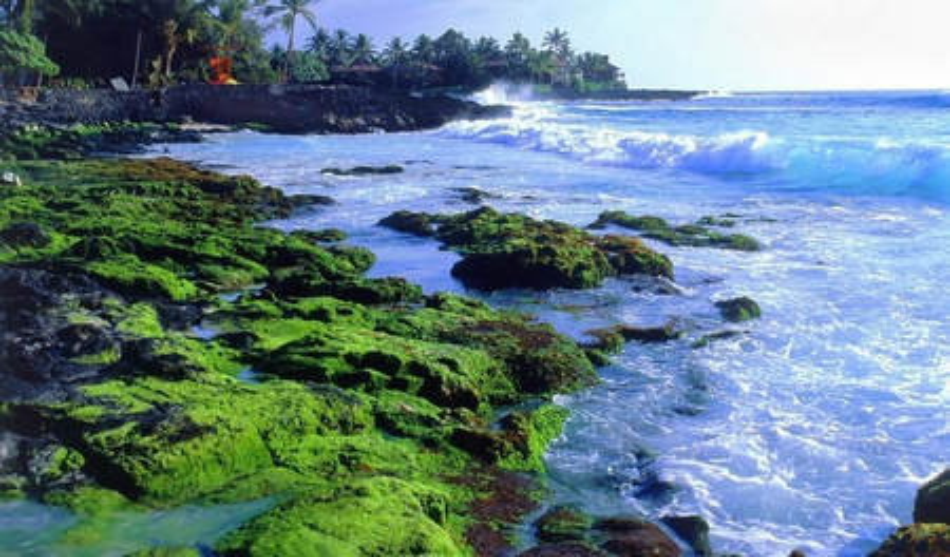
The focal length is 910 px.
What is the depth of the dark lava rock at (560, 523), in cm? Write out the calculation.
Endpoints: (534, 525), (593, 521)
Physical size ≈ 39.9 cm
Size in the image = sqrt((593 - 534)^2 + (525 - 521)^2) = 59 px
Depth = focal length * physical size / size in the image = 910 * 39.9 / 59 = 615.4 cm
